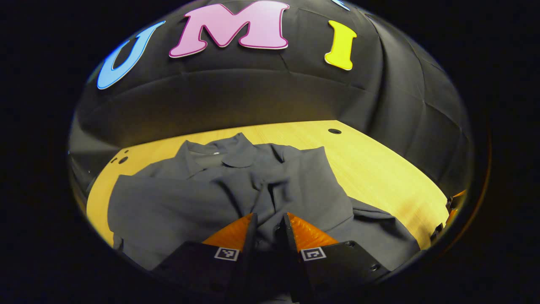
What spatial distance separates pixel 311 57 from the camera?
31.1 cm

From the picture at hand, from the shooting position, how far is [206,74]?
303 millimetres

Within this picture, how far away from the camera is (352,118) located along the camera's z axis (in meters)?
0.53

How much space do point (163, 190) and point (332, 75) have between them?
24.24 inches

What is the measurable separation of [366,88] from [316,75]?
29.0 centimetres

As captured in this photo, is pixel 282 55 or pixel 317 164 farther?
pixel 282 55

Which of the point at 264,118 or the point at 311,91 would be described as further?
the point at 264,118

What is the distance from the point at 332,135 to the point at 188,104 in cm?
49.7

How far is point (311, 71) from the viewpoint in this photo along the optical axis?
352 mm

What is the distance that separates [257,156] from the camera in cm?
29.8

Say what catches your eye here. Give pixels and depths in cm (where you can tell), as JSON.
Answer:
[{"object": "sleeve", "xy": [318, 188]}, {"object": "dark grey garment", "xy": [177, 202], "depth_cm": 16.9}]

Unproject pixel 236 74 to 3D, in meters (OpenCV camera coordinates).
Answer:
(-0.099, -0.272, 0.332)

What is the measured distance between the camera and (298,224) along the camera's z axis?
0.356ft

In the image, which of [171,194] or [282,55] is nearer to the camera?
[171,194]

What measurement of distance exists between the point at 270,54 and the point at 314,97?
240mm

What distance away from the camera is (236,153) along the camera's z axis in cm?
31.0

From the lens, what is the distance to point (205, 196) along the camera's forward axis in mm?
187

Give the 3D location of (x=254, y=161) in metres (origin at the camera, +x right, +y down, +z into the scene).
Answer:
(-0.033, 0.016, 0.285)
